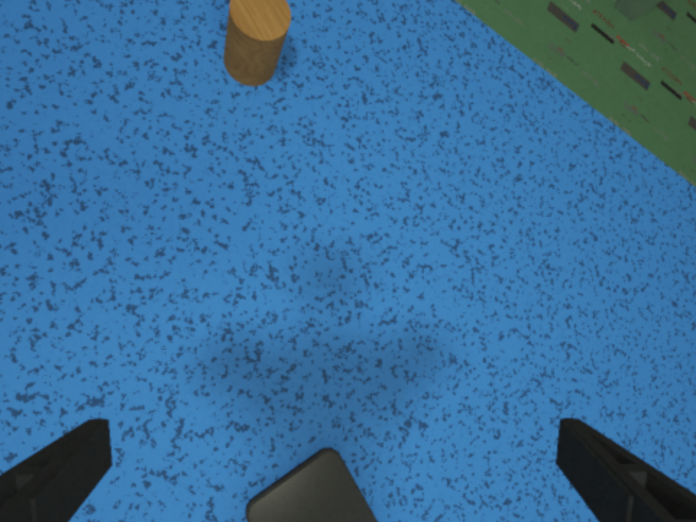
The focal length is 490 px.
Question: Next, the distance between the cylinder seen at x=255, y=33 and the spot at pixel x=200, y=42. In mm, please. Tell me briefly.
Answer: Around 76 mm, point to point.

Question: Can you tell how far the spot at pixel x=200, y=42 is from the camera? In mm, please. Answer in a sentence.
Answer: The camera is 360 mm from the spot at pixel x=200, y=42.

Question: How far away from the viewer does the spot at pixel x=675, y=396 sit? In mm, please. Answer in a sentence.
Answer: The spot at pixel x=675, y=396 sits about 456 mm away.

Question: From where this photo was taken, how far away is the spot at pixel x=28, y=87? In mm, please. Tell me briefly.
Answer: Depth: 321 mm.

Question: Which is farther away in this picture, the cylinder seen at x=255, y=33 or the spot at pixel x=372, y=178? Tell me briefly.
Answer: Probably the spot at pixel x=372, y=178.

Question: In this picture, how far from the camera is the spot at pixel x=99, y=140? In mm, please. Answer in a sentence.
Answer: Its depth is about 330 mm.

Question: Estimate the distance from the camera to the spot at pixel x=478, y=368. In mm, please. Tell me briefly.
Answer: 397 mm from the camera.

